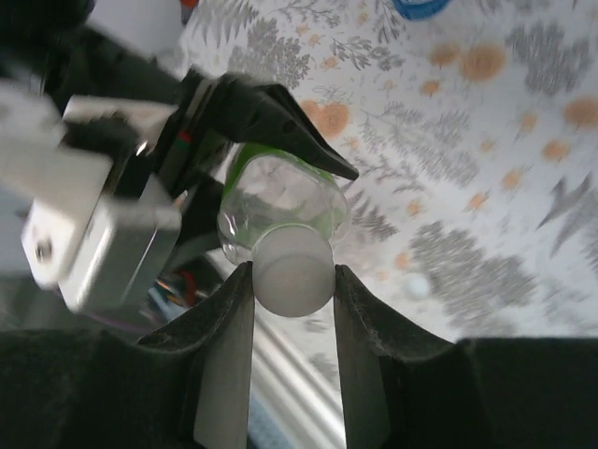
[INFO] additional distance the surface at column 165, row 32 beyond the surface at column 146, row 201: 57.4 cm
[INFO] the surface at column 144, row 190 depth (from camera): 11.6 cm
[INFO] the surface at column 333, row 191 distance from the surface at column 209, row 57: 51.8 cm
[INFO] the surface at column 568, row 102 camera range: 33.0 cm
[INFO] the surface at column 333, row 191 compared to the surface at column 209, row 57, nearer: The surface at column 333, row 191
